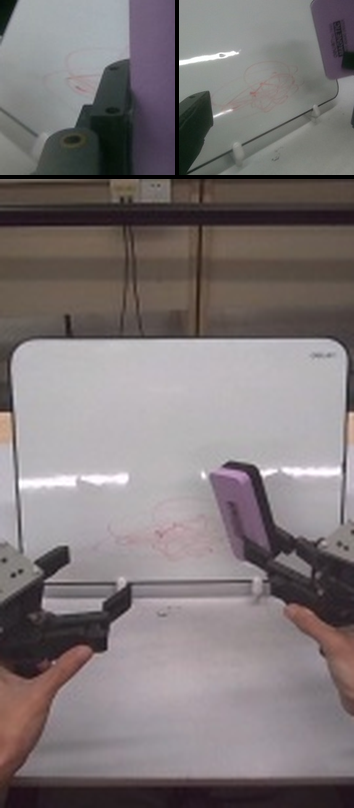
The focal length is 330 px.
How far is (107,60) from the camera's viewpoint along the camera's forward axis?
0.252 metres

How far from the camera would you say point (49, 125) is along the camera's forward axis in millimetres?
280

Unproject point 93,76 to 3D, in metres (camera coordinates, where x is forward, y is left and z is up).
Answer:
(0.258, -0.006, 0.008)

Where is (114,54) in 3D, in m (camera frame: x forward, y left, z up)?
(0.247, -0.021, 0.025)

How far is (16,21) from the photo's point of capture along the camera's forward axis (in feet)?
1.153

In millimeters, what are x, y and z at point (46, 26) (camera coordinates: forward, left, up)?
(314, 37, 57)

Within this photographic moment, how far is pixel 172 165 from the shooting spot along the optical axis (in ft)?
0.259

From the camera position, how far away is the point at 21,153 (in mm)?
316

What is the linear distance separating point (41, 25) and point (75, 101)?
3.68 inches

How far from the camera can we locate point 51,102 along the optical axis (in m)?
0.285

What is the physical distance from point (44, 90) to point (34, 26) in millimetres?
71

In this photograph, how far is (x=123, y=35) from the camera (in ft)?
0.802

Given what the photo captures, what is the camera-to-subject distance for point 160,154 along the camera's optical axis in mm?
80

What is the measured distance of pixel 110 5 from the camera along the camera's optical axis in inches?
10.30
